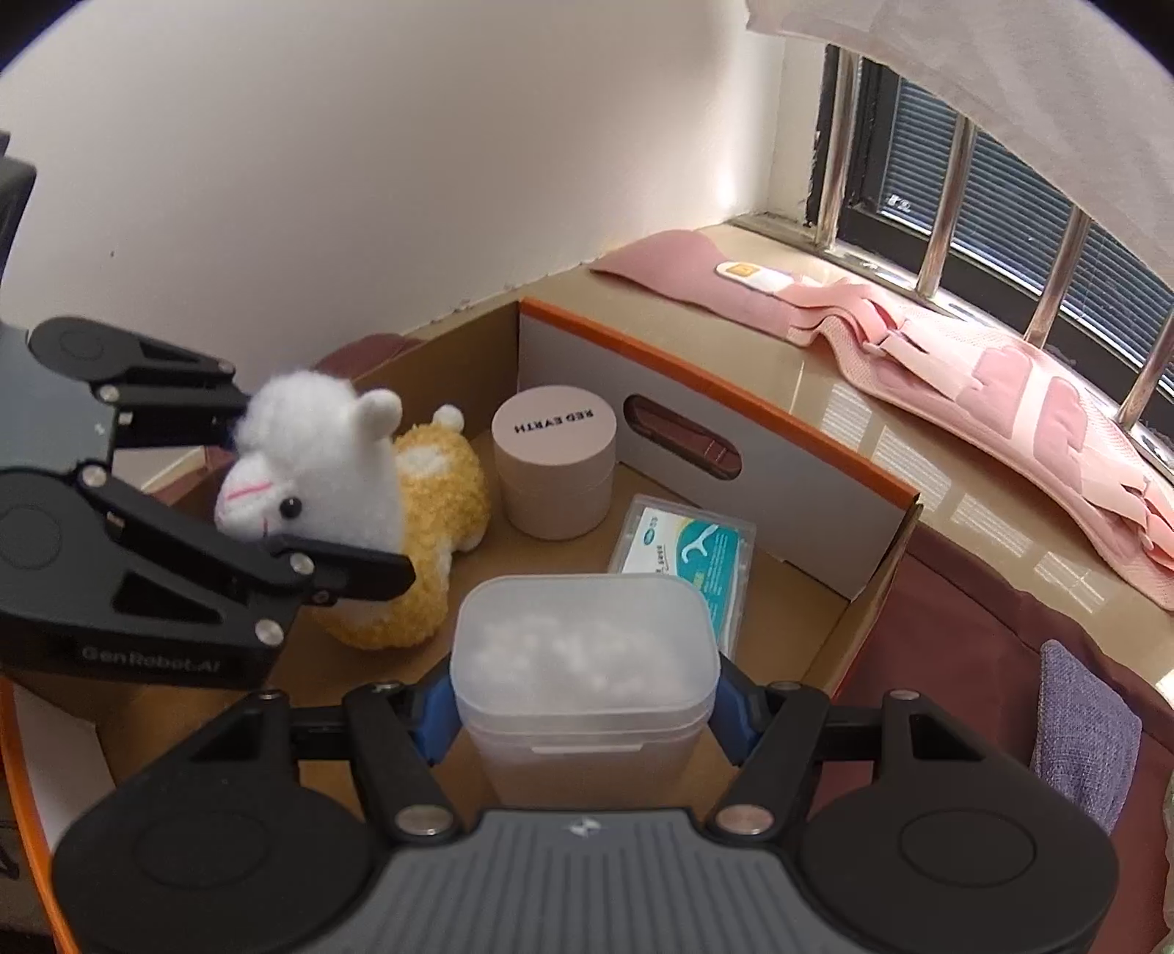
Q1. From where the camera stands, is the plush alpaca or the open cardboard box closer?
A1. The plush alpaca is in front.

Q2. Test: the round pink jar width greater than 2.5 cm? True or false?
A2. True

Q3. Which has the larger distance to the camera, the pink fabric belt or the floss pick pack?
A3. The pink fabric belt is further away.

